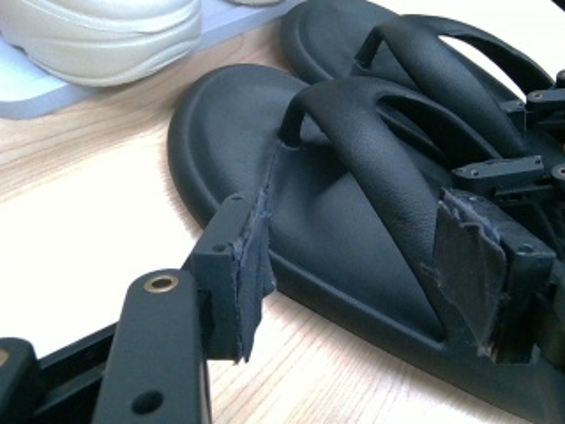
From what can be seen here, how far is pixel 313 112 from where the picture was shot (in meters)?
0.17

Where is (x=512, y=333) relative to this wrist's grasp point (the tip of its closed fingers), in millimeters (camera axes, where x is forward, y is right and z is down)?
(-36, 28, 23)

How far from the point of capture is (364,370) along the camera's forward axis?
17.4 centimetres

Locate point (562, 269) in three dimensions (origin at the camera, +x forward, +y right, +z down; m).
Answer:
(0.068, 0.053, 0.011)

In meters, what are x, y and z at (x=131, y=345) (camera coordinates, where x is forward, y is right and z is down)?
(0.060, -0.023, 0.020)

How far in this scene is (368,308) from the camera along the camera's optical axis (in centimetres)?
16.5

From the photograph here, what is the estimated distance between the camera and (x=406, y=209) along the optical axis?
0.489 ft

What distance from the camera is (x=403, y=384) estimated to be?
17.5 centimetres

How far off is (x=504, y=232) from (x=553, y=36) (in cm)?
43.2

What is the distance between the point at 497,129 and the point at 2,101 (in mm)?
236

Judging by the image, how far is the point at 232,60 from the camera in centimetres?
24.2

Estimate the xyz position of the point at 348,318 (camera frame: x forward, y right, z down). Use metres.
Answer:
(0.168, 0.030, 0.047)

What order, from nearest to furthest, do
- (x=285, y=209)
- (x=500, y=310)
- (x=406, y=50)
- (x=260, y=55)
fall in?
(x=500, y=310)
(x=285, y=209)
(x=406, y=50)
(x=260, y=55)

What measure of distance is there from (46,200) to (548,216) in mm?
249

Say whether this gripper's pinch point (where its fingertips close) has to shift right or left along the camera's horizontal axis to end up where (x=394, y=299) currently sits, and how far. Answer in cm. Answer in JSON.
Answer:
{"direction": "right", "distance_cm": 3.0}

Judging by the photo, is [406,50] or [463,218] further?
[406,50]

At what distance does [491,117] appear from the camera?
0.620 ft

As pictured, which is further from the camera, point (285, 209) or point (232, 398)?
point (285, 209)

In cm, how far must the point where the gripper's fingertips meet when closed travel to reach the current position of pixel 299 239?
6.9

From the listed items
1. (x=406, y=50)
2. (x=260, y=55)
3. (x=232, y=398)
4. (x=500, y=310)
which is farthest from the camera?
(x=260, y=55)

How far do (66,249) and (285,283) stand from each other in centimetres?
9.3

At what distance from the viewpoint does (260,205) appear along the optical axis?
9.8 cm

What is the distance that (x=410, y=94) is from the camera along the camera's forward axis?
189mm

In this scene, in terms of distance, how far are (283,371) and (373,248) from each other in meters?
0.07

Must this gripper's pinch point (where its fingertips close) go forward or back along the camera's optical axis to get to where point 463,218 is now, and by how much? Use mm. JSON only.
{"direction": "back", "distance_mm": 22}

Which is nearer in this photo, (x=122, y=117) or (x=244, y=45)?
(x=122, y=117)

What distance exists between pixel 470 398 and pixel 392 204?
0.11 m
